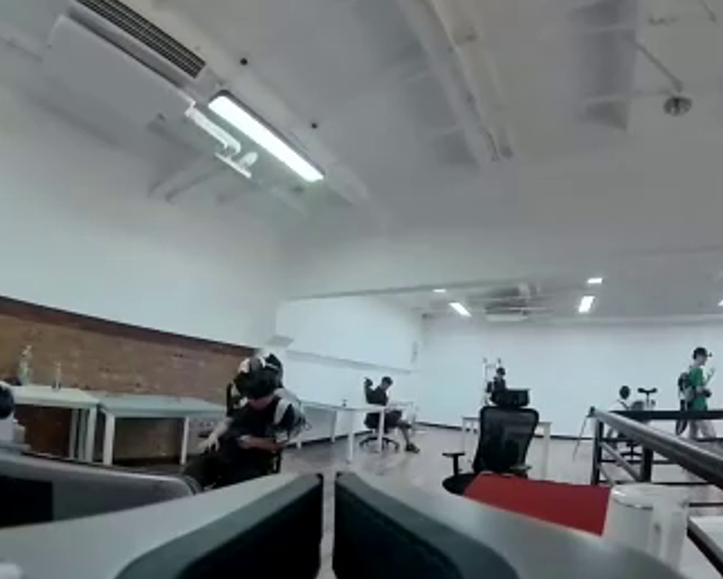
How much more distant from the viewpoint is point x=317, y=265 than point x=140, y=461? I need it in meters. Roughly 1.37 meters.
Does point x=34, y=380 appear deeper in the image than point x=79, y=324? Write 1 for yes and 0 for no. 0
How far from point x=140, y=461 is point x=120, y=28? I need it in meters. Roughly 3.38 meters.
